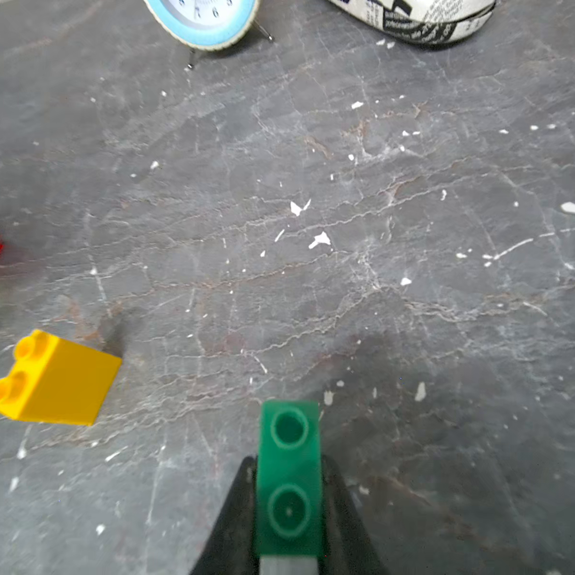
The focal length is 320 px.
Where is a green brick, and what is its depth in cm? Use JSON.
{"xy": [289, 480], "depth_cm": 7.0}
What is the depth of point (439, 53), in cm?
19.5
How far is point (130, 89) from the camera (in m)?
0.26
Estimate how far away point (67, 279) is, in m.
0.20
